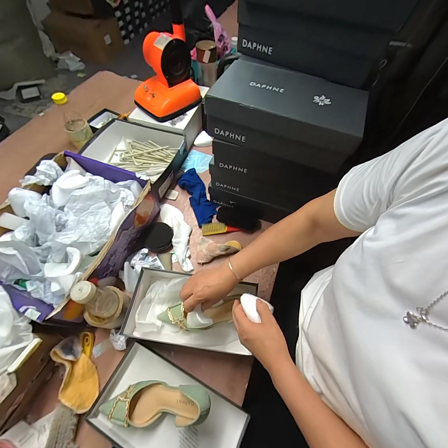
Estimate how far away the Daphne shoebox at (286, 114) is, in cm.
47.9
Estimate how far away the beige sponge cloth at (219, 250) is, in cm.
65.2
